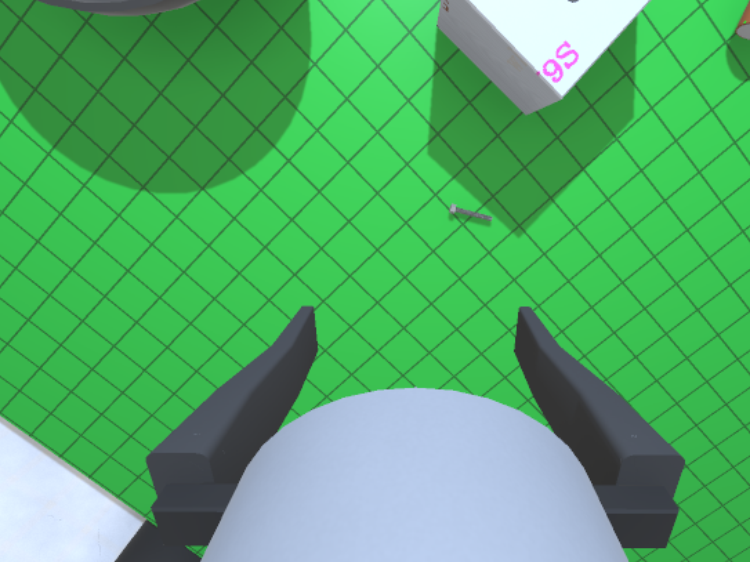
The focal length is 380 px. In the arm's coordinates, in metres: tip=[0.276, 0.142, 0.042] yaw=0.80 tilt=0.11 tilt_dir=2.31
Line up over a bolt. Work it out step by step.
Bolt: pixel (468, 213)
Spot straight below the gripper: (415, 269)
Offset right in the image ≈ 0.030 m
Offset up in the image ≈ 0.034 m
Image right, in the arm's axes = (cos(yaw), sin(yaw)) = (cos(0.80), sin(0.80)) = (0.697, 0.717)
Image up, in the arm's axes = (-sin(yaw), cos(yaw)) = (-0.717, 0.697)
Move = offset right × image right + offset up × image up = 0.030 × (0.697, 0.717) + 0.034 × (-0.717, 0.697) = (-0.003, 0.045) m
Target = tip + move = (0.276, 0.142) + (-0.003, 0.045) = (0.273, 0.187) m
Length of the move = √((-0.003)² + 0.045²) = 0.045 m
Lined up already (within 0.02 m)? 0.045 ≥ 0.02, so no
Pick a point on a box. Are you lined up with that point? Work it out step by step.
Box: pixel (553, 2)
Spot straight below the gripper: (415, 269)
Offset right in the image ≈ 0.053 m
Offset up in the image ≈ 0.122 m
Image right, in the arm's axes = (cos(yaw), sin(yaw)) = (cos(0.80), sin(0.80)) = (0.697, 0.717)
Image up, in the arm's axes = (-sin(yaw), cos(yaw)) = (-0.717, 0.697)
Move = offset right × image right + offset up × image up = 0.053 × (0.697, 0.717) + 0.122 × (-0.717, 0.697) = (-0.051, 0.123) m
Target = tip + move = (0.276, 0.142) + (-0.051, 0.123) = (0.225, 0.265) m
Length of the move = √((-0.051)² + 0.123²) = 0.133 m
Lined up (within 0.02 m)? 0.133 ≥ 0.02, so no
